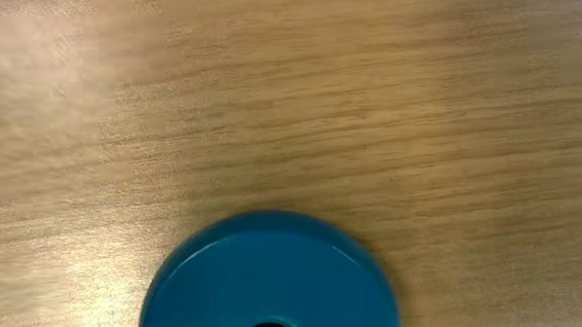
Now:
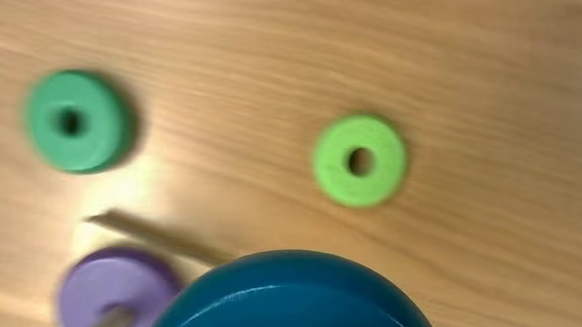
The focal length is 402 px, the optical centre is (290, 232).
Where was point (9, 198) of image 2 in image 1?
out of view
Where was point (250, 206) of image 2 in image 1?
out of view
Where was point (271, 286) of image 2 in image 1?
moved
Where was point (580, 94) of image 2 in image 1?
[154, 71]
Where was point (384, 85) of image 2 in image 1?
out of view
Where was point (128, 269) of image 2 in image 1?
out of view
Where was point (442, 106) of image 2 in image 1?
out of view
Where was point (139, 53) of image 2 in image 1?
out of view
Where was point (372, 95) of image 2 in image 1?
out of view
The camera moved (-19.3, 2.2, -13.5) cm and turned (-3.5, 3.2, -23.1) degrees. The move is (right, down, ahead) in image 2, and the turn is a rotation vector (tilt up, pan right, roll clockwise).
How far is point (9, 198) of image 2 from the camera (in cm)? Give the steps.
Same point in image 1: out of view, so can't triangulate
Estimated depth ≈ 25.3 cm
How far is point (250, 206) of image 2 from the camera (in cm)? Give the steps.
Same point in image 1: out of view, so can't triangulate
Estimated depth ≈ 25.2 cm
